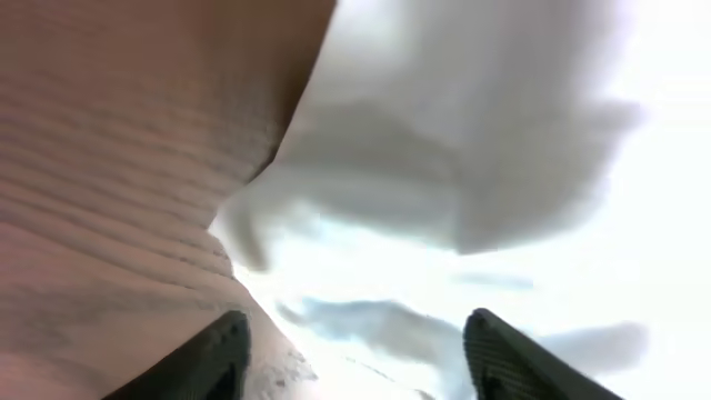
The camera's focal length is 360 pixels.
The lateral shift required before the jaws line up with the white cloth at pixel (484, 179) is 4.2 cm right.
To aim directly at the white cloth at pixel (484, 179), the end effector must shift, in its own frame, up.
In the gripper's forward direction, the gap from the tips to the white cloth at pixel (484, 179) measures 3.7 cm.
